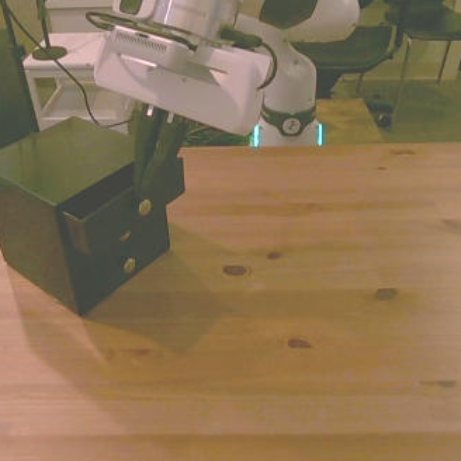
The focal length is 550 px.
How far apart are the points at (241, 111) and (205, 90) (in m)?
0.045
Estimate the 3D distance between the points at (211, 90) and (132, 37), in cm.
11.4
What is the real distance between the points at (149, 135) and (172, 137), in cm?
2.6
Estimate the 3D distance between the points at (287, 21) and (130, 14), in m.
0.178
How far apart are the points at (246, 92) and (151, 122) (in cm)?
11.8
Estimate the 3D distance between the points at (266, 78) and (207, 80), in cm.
5.9
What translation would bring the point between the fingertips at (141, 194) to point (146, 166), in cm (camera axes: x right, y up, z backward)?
0.8, 3.0, 1.7
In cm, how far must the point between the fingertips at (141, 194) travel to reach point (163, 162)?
4.6
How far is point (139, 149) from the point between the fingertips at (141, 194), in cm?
5.0
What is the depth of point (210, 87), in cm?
53.7
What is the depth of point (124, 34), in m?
0.586
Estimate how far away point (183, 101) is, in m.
0.552
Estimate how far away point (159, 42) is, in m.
0.553
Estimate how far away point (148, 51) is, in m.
0.578
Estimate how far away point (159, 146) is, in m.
0.576
